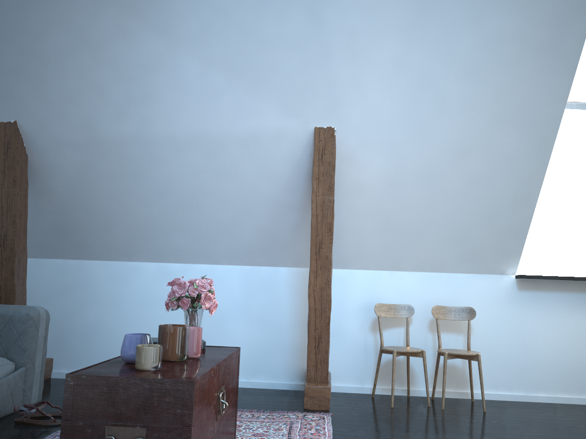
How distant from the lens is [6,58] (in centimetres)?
330

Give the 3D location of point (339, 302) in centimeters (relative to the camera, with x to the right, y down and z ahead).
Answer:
(37, 66, 402)

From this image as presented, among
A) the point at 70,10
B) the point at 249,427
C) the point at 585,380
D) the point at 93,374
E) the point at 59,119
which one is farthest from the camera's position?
the point at 585,380

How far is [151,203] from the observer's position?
3836 mm

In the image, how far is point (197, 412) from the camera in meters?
1.66

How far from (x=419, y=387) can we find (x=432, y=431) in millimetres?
1006

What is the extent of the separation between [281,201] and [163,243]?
1.03 m

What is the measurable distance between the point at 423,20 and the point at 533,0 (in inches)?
24.4

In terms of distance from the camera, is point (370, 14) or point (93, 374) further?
point (370, 14)

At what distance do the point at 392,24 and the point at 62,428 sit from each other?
2.66 m

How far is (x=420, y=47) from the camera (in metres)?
3.09

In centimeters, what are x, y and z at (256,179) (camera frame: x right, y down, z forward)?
(-26, -29, 367)

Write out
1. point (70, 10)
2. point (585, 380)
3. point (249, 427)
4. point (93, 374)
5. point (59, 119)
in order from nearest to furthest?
1. point (93, 374)
2. point (249, 427)
3. point (70, 10)
4. point (59, 119)
5. point (585, 380)

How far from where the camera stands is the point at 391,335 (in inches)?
156

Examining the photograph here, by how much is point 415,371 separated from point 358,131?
1909 millimetres

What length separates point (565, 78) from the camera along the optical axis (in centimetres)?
313

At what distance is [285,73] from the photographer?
3.23 metres

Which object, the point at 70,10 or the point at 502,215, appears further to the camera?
the point at 502,215

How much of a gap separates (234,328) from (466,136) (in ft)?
7.39

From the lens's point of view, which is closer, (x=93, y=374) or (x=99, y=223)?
(x=93, y=374)

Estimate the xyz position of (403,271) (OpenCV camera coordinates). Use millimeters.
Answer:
(874, 411, 4027)

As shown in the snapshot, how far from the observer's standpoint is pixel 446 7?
2.96m

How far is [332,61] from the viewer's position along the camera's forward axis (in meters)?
3.17
